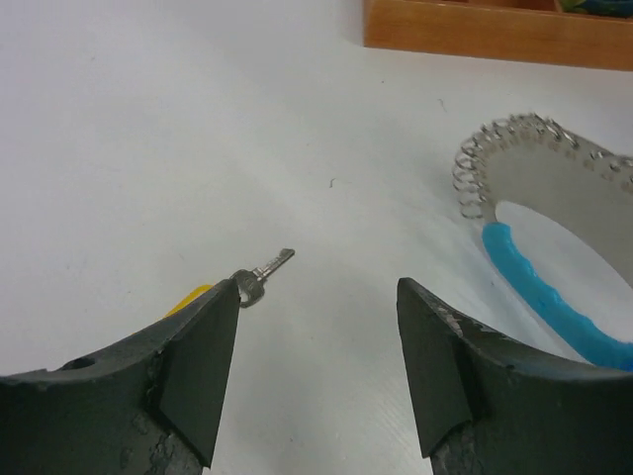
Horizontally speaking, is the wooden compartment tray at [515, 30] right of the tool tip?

yes

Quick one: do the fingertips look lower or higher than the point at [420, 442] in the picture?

higher

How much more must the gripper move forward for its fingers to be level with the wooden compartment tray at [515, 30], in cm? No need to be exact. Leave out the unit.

29

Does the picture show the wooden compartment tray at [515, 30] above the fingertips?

yes

